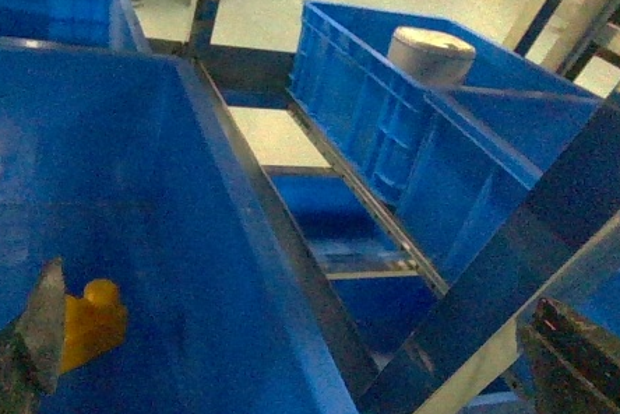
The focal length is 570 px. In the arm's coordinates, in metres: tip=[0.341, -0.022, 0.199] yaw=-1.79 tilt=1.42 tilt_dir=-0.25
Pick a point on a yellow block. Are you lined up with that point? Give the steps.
Yellow block: at (91, 323)
Spot straight below the gripper: below the image
Gap right in the image: about -0.069 m
Gap up in the image: about 0.204 m
Image right, in the arm's axes = (cos(yaw), sin(yaw)) = (cos(-1.79), sin(-1.79)) = (-0.217, -0.976)
Image up, in the arm's axes = (-sin(yaw), cos(yaw)) = (0.976, -0.217)
Move = gap right * image right + gap up * image up = -0.069 * (-0.217, -0.976) + 0.204 * (0.976, -0.217) = (0.214, 0.023) m
New position = tip + move = (0.341, -0.022) + (0.214, 0.023) = (0.555, 0.001) m
Distance to move = sqrt(0.214^2 + 0.023^2) = 0.215 m
Lined up (within 0.02 m)? 0.215 >= 0.02, so no
